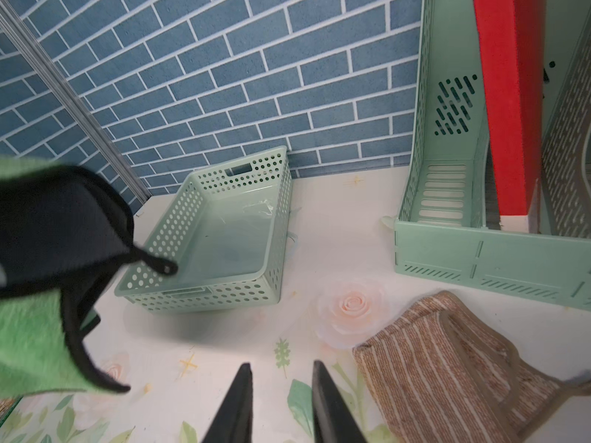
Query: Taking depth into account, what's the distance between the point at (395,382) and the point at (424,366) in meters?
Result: around 0.034 m
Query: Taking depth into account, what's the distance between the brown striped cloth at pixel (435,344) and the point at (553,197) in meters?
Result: around 0.253 m
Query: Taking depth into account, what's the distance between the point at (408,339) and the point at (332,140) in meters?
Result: around 0.401 m
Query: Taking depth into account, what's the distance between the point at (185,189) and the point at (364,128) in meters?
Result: around 0.410 m
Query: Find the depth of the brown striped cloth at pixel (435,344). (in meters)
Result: around 0.261 m
